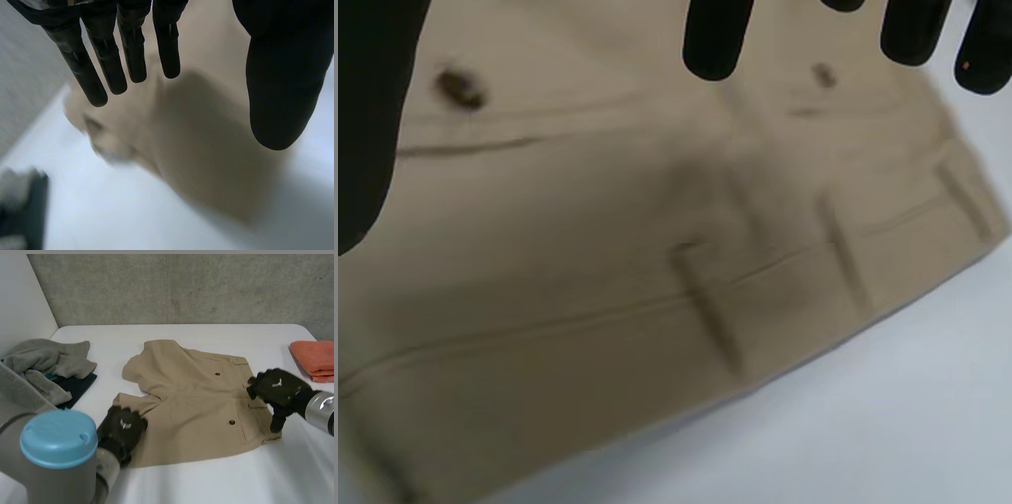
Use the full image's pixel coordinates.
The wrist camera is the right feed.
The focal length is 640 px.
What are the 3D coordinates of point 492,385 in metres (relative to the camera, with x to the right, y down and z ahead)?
(-0.051, 0.037, 0.187)

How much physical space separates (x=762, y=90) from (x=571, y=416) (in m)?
0.203

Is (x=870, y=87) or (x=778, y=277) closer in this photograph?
(x=778, y=277)

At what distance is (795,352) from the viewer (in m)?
0.252

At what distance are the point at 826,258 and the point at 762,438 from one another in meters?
0.097

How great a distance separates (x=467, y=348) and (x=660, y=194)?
99mm

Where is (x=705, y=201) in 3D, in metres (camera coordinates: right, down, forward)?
(0.013, -0.021, 0.267)

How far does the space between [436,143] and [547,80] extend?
0.187 ft

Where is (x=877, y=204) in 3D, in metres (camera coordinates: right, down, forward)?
(0.108, -0.025, 0.332)

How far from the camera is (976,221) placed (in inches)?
14.95

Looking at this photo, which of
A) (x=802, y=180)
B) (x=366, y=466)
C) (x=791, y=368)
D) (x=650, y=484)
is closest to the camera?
(x=366, y=466)

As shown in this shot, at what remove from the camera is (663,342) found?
0.223 m

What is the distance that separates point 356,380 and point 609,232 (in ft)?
0.310

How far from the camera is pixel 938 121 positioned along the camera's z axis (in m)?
0.418

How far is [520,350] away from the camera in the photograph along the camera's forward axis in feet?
0.642

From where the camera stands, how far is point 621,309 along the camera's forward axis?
0.724 feet

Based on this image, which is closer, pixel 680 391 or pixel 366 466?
pixel 366 466

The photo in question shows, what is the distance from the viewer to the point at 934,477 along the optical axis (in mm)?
258

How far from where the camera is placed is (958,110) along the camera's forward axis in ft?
1.491

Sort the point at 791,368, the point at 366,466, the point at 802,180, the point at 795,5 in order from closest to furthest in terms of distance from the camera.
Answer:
the point at 366,466, the point at 791,368, the point at 802,180, the point at 795,5

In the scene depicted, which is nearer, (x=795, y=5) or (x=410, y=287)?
(x=410, y=287)

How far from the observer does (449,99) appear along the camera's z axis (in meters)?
0.225

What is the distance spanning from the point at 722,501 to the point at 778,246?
0.368 feet
